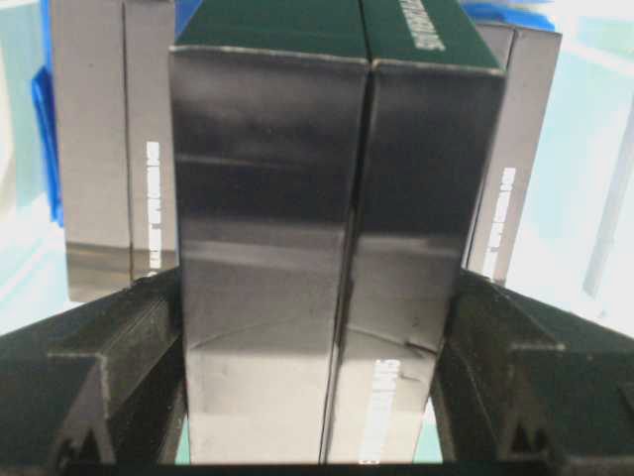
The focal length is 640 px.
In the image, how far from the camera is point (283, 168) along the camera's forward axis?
104 mm

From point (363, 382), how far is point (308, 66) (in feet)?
0.222

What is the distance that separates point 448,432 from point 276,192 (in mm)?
64

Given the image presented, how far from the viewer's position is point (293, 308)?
0.121 metres

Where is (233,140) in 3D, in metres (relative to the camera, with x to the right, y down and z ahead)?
(-0.013, -0.017, 0.101)

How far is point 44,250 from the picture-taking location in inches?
14.45

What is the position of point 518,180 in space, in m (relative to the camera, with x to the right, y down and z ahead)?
(0.093, -0.030, 0.292)

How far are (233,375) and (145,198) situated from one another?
0.181 metres

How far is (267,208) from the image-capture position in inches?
4.25

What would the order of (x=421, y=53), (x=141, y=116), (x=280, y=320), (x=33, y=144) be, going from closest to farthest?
(x=421, y=53)
(x=280, y=320)
(x=141, y=116)
(x=33, y=144)

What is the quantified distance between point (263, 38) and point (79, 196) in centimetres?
21.9

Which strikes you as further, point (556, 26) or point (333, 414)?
point (556, 26)

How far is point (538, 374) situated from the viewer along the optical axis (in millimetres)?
85

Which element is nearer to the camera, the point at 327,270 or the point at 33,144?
the point at 327,270

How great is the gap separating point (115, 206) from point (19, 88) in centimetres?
8.7

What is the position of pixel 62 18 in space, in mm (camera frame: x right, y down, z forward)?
(-103, -94, 265)

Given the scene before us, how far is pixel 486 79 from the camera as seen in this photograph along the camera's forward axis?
98 millimetres

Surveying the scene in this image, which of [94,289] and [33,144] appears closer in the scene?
[94,289]

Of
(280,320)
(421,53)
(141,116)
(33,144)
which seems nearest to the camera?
(421,53)

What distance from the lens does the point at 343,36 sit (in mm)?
104

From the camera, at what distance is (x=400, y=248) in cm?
11.5

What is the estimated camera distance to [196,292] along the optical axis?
0.387 feet

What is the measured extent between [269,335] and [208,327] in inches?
0.47
